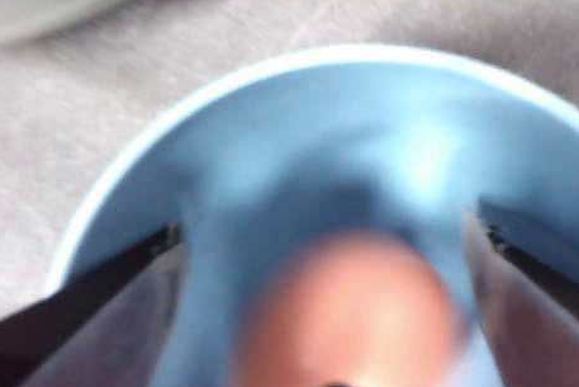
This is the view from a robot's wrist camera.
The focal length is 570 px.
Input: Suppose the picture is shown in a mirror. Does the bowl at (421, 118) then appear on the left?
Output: yes
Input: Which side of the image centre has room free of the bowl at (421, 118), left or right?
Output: left
